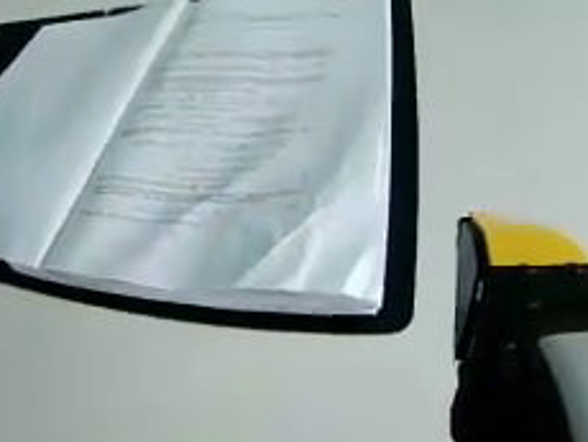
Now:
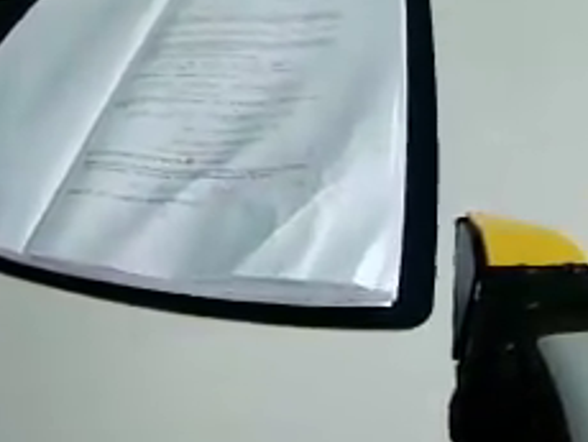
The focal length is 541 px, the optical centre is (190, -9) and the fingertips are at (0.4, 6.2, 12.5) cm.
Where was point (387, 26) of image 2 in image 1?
[374, 63]
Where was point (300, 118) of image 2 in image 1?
[294, 148]
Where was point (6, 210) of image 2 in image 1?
[20, 230]
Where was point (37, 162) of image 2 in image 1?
[48, 186]
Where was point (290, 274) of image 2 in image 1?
[286, 286]
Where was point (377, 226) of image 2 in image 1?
[363, 243]
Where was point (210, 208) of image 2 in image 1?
[213, 228]
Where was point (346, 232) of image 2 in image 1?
[336, 249]
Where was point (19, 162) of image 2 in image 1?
[31, 185]
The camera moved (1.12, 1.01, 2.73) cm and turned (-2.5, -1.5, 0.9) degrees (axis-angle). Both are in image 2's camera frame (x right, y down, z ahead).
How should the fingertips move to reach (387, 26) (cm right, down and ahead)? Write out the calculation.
Same point in image 1: (374, 63)
Lens distortion: too large to triangulate
Depth ≈ 31.6 cm
Right of the camera ≈ 12.1 cm
Down from the camera ≈ 2.2 cm
Offset = (right, down, depth) - fingertips = (12.1, 2.2, 31.6) - (0.4, 6.2, 12.5) = (11.7, -4.0, 19.1) cm
Between the fingers? no
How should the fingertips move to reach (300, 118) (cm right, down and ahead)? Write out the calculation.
Same point in image 1: (294, 148)
Lens distortion: small
With the camera's turn undone = (294, 148) rotated by (2.5, 1.5, -0.9) degrees = (310, 122)
Shift in x = 310 - 300 = 10 px
Pixels from centre = 310 - 190 = 120 px
Depth = (focal length · move right - pixels from centre · move ahead) / shift = (541 · 1.12 - 120 · 2.73) / 10 = (605.92 - 327.6) / 10 = 278.32 / 10 = 27.8 cm
Right of the camera ≈ 5.8 cm
Down from the camera ≈ 6.8 cm
Offset = (right, down, depth) - fingertips = (5.8, 6.8, 27.8) - (0.4, 6.2, 12.5) = (5.4, 0.6, 15.3) cm
Between the fingers? no
